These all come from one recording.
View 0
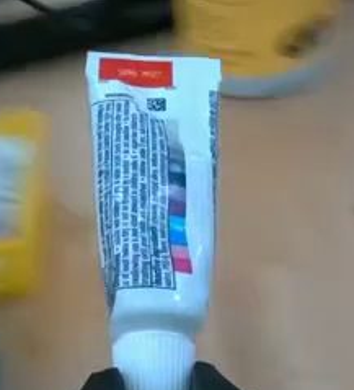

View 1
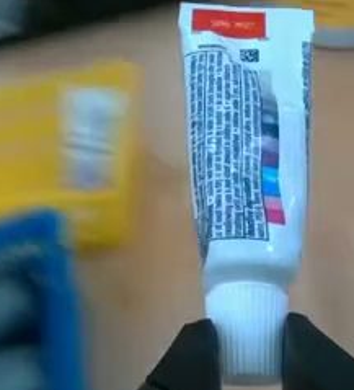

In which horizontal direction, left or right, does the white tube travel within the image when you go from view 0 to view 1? right
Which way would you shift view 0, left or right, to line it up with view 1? right
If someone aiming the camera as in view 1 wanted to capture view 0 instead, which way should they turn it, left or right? right
